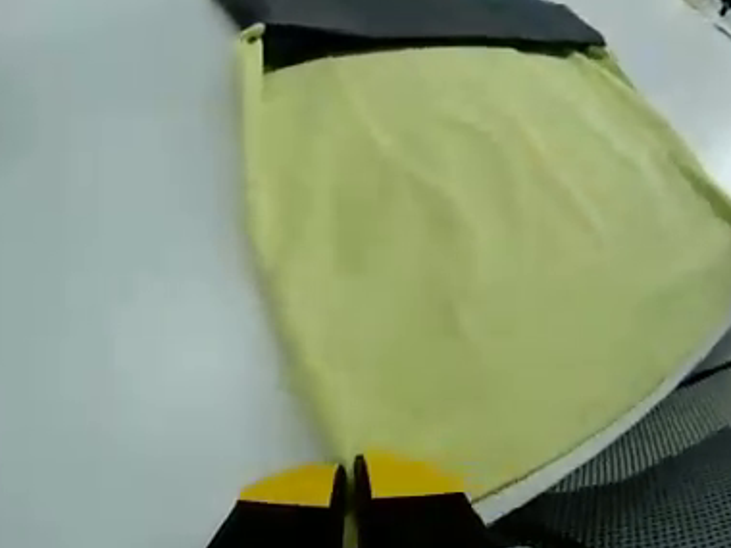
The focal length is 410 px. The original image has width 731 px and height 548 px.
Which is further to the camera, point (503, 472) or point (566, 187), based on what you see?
point (566, 187)

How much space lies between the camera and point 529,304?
16.6 cm

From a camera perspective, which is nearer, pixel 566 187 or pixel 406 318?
pixel 406 318

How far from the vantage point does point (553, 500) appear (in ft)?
0.435

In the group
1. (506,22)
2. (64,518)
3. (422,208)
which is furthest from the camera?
(506,22)

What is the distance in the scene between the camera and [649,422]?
15.3 cm

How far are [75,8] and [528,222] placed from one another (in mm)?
414

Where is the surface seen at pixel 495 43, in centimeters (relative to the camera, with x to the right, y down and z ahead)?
(9.9, -17.2, 26.0)

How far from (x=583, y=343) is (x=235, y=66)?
0.238 metres

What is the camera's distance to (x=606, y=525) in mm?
118

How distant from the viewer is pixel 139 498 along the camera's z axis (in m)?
0.112

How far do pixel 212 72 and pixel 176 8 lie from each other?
0.111m

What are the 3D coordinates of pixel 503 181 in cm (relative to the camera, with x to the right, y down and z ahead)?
(7.0, -4.6, 19.5)

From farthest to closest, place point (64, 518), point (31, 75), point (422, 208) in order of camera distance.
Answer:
point (31, 75) > point (422, 208) > point (64, 518)

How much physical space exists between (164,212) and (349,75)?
0.420ft

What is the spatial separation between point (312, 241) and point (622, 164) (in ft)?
0.683

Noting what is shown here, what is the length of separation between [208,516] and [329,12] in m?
0.289

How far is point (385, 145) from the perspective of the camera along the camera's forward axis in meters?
0.193

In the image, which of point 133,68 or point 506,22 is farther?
point 506,22

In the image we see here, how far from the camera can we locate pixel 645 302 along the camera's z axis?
0.178 meters

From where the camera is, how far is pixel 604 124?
0.787 feet

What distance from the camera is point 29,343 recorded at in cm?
12.7

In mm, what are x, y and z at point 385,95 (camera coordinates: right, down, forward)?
(12, -99, 211)
